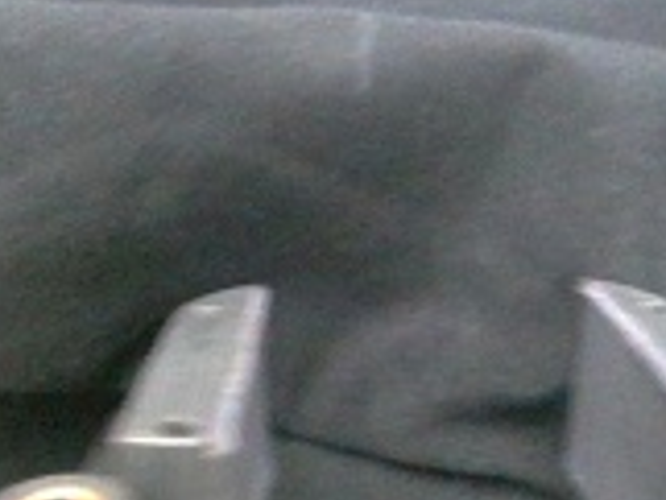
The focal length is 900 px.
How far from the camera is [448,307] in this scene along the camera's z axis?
10.3 cm

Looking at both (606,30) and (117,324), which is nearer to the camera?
(117,324)

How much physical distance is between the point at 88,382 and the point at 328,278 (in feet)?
0.098

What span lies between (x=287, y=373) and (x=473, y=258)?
0.026m

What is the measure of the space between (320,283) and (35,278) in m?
0.032

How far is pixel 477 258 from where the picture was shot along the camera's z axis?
0.106 meters

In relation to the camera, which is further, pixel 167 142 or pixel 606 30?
pixel 606 30

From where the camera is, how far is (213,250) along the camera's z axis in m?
0.102

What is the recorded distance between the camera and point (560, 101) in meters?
0.114

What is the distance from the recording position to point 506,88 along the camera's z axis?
0.113m

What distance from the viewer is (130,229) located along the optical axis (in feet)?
0.329

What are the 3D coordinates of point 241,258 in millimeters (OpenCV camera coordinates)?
(-10, 1, 103)

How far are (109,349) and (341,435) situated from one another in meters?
0.028

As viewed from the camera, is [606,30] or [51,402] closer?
[51,402]

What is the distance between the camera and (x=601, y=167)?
4.37 inches

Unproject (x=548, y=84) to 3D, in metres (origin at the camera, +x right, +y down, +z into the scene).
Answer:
(0.027, -0.021, 0.114)

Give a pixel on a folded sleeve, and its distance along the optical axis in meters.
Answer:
[134,159], 0.100 meters

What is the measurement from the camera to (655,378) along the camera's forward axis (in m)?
0.077
